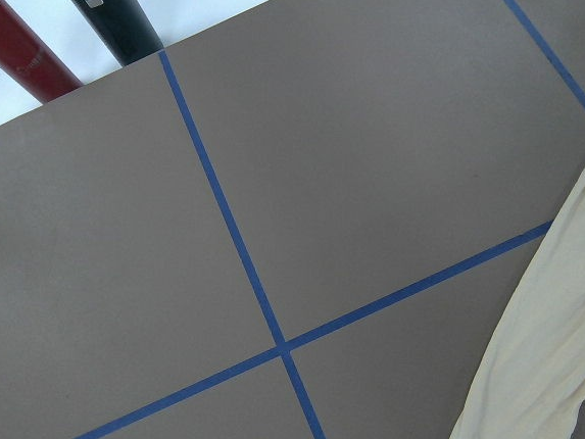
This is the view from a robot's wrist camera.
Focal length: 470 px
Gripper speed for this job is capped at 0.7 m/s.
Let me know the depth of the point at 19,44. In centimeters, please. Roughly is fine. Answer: About 58cm
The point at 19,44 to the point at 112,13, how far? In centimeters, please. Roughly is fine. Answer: About 12cm
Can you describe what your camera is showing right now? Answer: I see a flat grey surface crossed by blue lines, with a pale piece of fabric along one side and dark red and blackish cylindrical objects against a white area in a corner.
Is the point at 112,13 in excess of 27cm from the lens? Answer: Yes
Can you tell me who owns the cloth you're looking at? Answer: No, I can't tell who owns it from the picture.
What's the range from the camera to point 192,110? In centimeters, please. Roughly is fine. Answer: About 57cm
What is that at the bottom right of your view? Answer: It's a piece of cream-coloured cloth with some folds in it.
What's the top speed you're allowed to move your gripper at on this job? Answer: My gripper speed is capped at 0.7 m/s.
